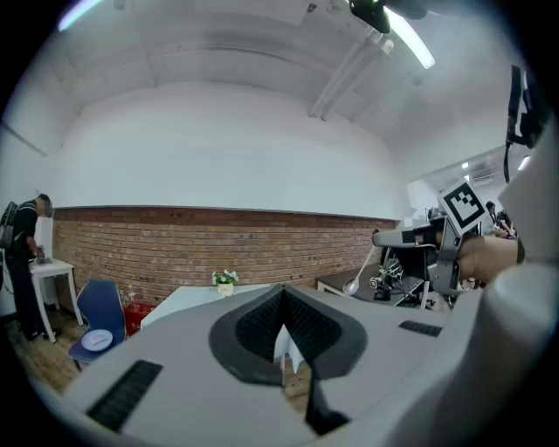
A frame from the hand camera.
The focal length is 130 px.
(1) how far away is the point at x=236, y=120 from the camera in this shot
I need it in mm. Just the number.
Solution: 1095
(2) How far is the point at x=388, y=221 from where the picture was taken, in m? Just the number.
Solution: 1.881
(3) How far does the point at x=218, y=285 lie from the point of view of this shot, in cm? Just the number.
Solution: 89.1
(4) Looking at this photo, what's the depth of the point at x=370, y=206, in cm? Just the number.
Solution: 155.6
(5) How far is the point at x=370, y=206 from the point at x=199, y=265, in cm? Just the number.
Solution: 207.2
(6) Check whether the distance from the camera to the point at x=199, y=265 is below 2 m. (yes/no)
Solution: Yes
